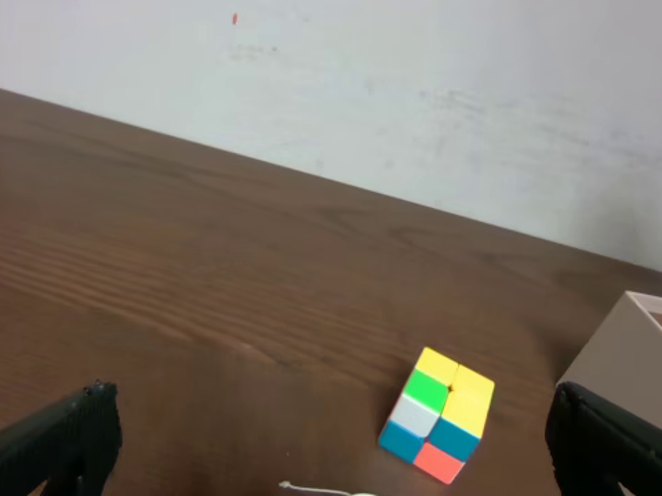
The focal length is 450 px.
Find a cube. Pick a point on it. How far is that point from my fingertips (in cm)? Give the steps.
Where the fingertips would meet: pixel (322, 407), depth ≈ 9.5 cm
Cube: pixel (432, 431), depth ≈ 26.0 cm
Ahead = object depth - fingertip depth = 26.0 - 9.5 = 16.5 cm
Right of the fingertips ≈ 6.2 cm
Down from the fingertips ≈ 7.3 cm
Distance = √(ahead² + right² + down²) = √(16.5² + 6.2² + 7.3²) = 19.1 cm
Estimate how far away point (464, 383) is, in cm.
27.9
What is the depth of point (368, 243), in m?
0.502
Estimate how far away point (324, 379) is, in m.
0.322
